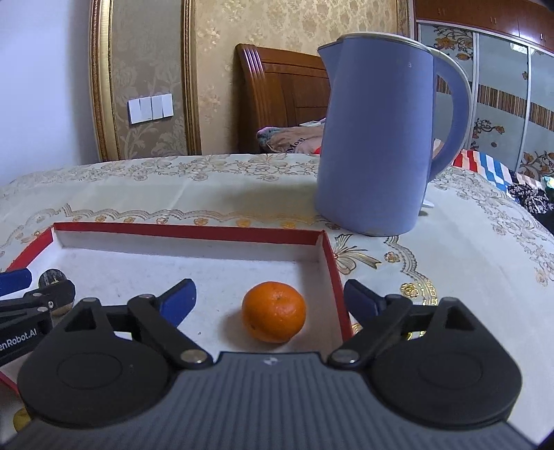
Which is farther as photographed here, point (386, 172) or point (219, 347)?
point (386, 172)

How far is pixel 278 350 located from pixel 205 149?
105.3cm

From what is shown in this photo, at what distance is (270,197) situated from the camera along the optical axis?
371 millimetres

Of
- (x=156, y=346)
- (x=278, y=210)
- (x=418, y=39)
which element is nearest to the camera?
(x=156, y=346)

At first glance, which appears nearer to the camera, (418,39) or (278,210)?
(278,210)

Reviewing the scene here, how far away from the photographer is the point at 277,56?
1.103 m

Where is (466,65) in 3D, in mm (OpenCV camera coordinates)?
(2434, -1892, 2053)

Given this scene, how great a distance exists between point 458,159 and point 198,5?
184.8 cm

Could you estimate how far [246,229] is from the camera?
9.20 inches

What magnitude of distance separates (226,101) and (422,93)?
100.9 centimetres

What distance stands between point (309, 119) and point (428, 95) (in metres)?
1.156

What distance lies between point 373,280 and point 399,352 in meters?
0.180

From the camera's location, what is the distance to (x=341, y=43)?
0.234 meters

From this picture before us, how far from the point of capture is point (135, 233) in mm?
238

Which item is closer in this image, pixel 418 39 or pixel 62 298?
pixel 62 298

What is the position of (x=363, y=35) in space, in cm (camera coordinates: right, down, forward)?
(9.9, -19.4, 20.8)

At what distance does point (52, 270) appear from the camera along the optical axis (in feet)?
0.560

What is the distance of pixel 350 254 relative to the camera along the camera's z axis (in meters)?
0.257

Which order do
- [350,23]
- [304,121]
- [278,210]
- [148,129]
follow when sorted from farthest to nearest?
[350,23]
[304,121]
[148,129]
[278,210]

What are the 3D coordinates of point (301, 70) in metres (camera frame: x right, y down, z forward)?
(0.168, -0.794, 1.215)

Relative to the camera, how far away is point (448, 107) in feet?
8.146

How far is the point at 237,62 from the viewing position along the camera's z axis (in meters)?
1.033

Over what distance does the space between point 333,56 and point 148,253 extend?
0.301 m
